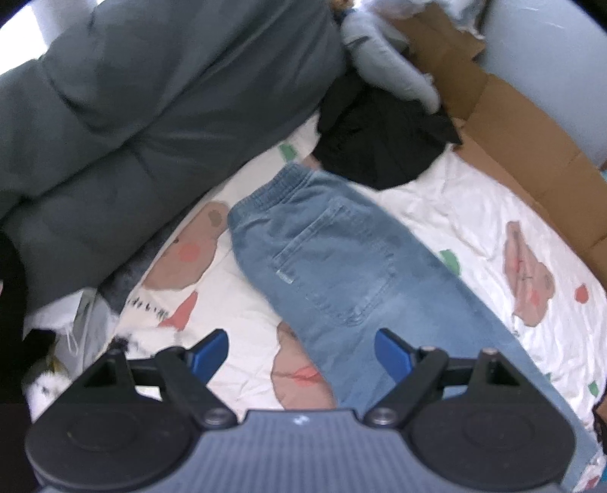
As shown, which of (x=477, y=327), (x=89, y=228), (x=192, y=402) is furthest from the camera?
(x=477, y=327)

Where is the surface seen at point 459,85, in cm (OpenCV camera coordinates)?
(37.3, -42.7, 52.3)

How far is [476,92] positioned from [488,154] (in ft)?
0.546

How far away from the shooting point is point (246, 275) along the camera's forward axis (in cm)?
39.4

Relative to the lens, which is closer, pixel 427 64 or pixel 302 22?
pixel 302 22

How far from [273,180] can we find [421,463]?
428mm

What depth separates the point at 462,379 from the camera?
81 millimetres

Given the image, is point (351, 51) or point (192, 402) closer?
point (192, 402)

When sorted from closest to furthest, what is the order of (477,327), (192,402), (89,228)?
(192,402) < (89,228) < (477,327)

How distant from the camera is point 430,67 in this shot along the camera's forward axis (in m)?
0.546

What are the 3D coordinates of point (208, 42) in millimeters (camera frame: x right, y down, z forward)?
(-136, -296, 283)

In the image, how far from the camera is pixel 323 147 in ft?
1.708

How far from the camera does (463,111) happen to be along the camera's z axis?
0.568 metres

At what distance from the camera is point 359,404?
0.347 meters

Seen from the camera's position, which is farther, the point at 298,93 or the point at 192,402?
the point at 298,93

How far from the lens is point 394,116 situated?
47.1 centimetres

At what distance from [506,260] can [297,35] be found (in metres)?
0.581

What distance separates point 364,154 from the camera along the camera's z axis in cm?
49.4

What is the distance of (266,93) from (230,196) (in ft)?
0.632

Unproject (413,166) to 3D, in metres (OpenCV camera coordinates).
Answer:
(0.202, -0.177, 0.493)

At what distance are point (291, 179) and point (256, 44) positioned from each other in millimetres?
234

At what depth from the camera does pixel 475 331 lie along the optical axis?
1.340ft

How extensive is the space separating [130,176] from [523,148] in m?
0.797
